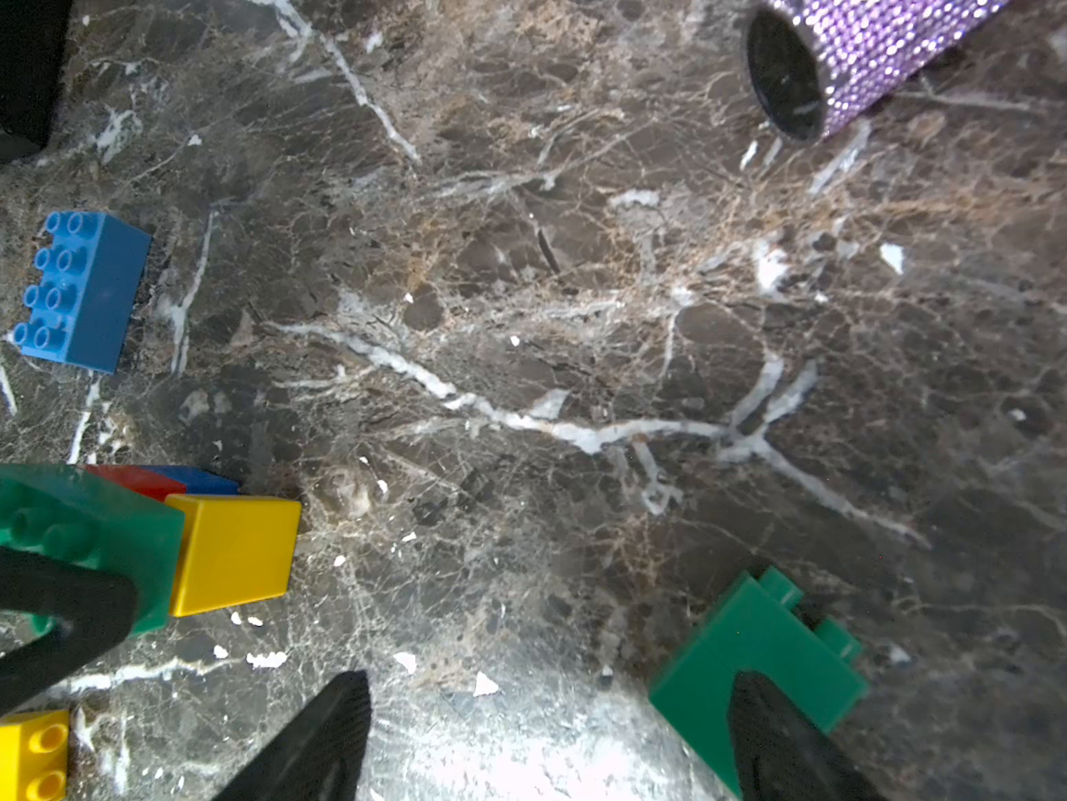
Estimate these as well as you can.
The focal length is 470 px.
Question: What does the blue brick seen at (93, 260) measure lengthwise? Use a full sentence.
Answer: At full length, the blue brick seen at (93, 260) measures close to 2.5 inches.

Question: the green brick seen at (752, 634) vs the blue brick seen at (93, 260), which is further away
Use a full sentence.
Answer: In this photo, of the green brick seen at (752, 634) and the blue brick seen at (93, 260), the more distant one is the blue brick.

